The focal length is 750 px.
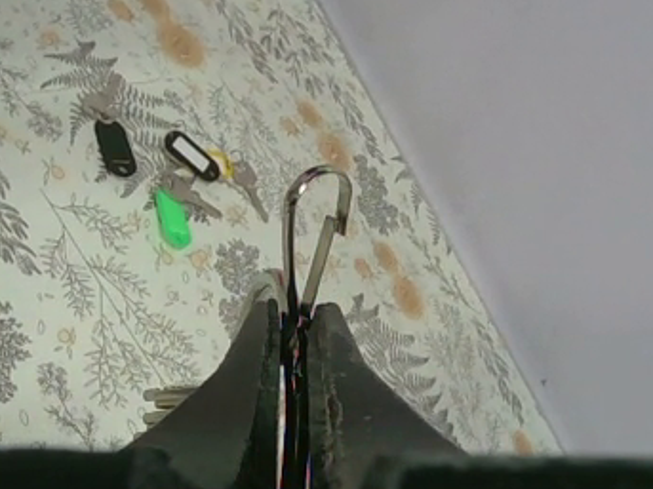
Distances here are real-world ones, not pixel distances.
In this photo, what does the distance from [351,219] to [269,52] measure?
0.571 ft

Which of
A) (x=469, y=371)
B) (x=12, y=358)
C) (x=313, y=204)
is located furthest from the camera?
(x=469, y=371)

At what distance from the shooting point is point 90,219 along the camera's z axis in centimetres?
45.7

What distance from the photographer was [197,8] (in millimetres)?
629

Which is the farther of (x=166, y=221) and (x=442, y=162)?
(x=442, y=162)

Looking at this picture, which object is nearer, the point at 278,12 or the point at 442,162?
the point at 278,12

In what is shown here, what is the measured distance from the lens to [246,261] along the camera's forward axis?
54.0 centimetres

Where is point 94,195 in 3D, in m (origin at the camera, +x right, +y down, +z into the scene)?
(-0.147, -0.031, 0.467)

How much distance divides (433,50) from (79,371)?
1.659 ft

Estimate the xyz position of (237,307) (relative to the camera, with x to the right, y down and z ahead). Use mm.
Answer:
(-62, 43, 512)

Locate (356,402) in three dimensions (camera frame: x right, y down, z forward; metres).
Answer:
(0.004, 0.019, 0.092)

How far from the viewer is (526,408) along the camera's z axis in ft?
2.376

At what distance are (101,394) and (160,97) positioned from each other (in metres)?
0.237

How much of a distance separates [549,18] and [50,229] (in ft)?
1.609

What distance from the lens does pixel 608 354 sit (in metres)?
0.726

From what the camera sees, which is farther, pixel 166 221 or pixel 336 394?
pixel 166 221

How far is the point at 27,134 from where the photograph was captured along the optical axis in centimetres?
45.1

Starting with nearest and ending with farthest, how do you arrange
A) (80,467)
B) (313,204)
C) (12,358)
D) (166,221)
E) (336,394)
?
(80,467)
(336,394)
(12,358)
(166,221)
(313,204)

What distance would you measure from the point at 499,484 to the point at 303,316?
0.099 meters

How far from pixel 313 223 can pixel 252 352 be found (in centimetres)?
50.4

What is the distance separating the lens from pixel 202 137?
56.4cm

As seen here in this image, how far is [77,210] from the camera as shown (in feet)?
1.485

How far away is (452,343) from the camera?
0.682 metres
